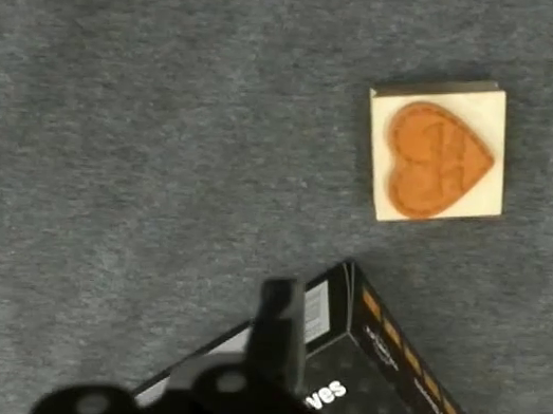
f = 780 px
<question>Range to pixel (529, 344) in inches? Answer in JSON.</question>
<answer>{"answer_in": 13.9}</answer>
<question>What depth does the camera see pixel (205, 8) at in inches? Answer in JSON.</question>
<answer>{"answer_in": 11.9}</answer>
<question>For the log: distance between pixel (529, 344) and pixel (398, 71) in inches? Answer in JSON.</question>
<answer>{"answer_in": 5.8}</answer>
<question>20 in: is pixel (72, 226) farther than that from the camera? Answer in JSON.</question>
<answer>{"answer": false}</answer>
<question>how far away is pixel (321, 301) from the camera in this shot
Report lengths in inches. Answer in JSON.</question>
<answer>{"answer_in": 12.6}</answer>
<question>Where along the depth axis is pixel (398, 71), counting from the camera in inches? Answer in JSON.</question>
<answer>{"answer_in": 12.1}</answer>
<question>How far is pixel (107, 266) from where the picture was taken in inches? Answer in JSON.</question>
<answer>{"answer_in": 13.6}</answer>
